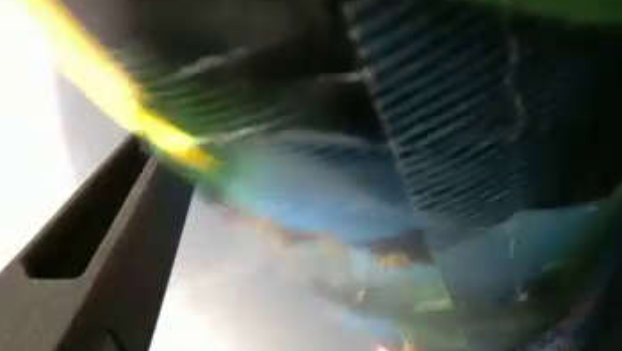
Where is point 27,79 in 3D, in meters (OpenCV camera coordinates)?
(-0.121, -0.043, 0.271)

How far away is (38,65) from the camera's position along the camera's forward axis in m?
0.273

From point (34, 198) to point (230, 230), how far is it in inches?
3.33

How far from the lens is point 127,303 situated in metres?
0.091

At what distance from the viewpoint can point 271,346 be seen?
0.627 feet

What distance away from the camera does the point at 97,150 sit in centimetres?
24.2

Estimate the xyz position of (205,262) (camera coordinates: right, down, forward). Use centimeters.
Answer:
(-3.4, 2.9, 20.7)

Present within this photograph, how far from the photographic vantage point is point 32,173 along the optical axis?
0.807 ft

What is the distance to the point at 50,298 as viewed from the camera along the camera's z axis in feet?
0.263

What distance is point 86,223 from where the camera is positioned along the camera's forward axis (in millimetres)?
94

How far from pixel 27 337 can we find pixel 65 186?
0.174 meters

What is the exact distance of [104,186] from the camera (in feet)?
0.323

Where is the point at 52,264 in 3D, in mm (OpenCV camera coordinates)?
(-35, 12, 88)

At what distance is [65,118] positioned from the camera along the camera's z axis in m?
0.254
